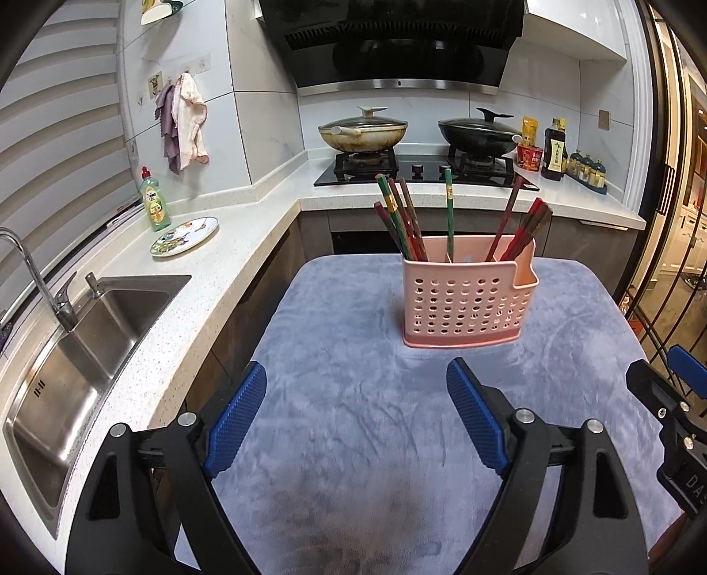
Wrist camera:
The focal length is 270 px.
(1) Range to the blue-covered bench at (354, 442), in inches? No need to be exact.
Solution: It's about 11 inches away.
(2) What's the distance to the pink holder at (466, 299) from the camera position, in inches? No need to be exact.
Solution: 12 inches from the camera.
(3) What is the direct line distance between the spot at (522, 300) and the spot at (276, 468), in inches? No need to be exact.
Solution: Around 15 inches.
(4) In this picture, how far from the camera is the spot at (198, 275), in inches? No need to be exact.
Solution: Close to 18 inches.
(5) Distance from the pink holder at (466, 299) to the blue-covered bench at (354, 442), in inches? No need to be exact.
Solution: My estimate is 9 inches.
